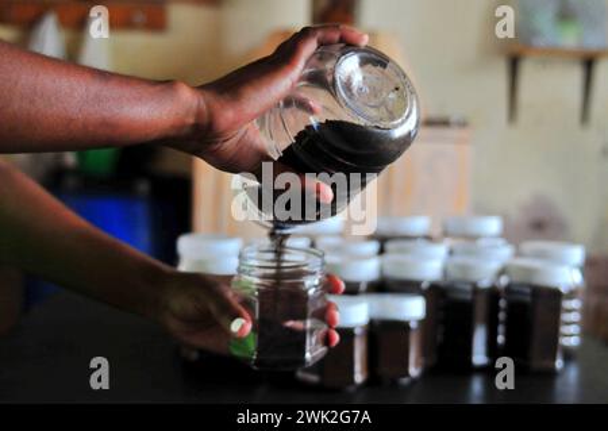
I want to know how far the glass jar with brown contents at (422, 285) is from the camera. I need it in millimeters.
Its depth is about 1165 mm.

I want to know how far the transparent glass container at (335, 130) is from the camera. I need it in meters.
0.887 m or so.

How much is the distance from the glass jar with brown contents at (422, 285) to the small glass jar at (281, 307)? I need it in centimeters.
About 20.9 cm apart.

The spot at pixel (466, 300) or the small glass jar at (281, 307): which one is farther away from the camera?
That's the spot at pixel (466, 300).

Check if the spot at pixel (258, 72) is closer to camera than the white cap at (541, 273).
Yep.

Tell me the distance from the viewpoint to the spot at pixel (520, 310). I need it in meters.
Approximately 1.156 m.

